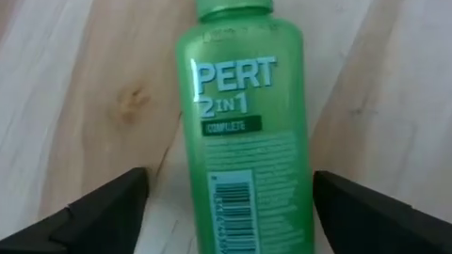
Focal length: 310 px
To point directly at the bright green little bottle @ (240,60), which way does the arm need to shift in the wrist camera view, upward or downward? Up.
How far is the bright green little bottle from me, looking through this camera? 0.075 m.
